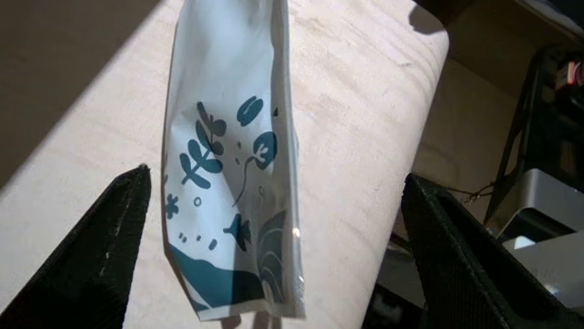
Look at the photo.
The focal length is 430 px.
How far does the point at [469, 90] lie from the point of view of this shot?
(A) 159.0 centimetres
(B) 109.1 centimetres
(A) 159.0 centimetres
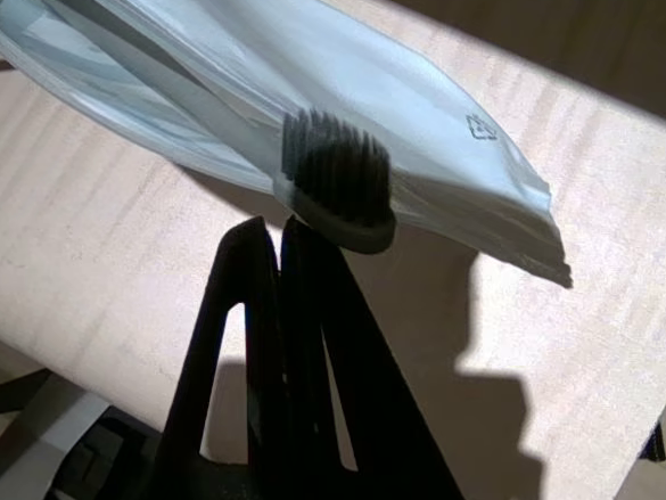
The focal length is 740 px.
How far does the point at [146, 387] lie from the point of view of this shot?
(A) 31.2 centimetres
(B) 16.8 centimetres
(A) 31.2 centimetres
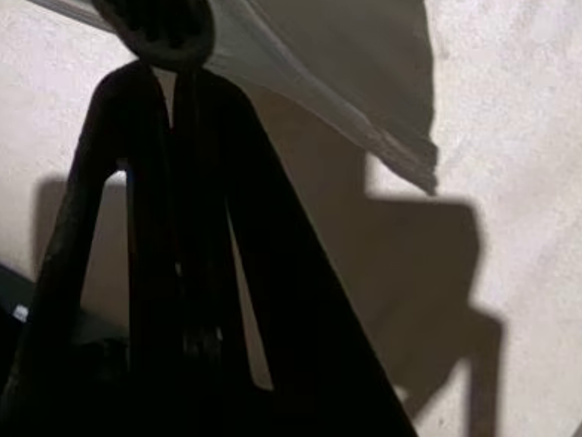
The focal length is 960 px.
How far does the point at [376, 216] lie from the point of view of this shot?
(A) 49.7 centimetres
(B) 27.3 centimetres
(B) 27.3 centimetres
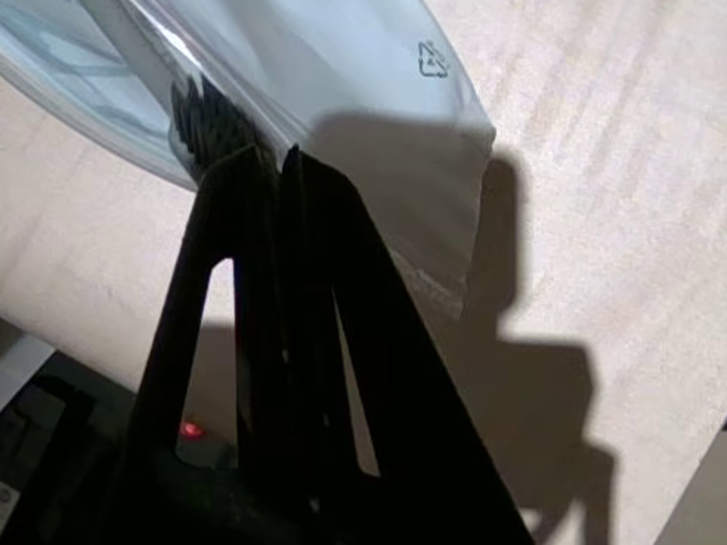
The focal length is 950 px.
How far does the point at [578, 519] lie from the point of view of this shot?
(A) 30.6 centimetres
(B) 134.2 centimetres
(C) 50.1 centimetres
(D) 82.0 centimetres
(A) 30.6 centimetres
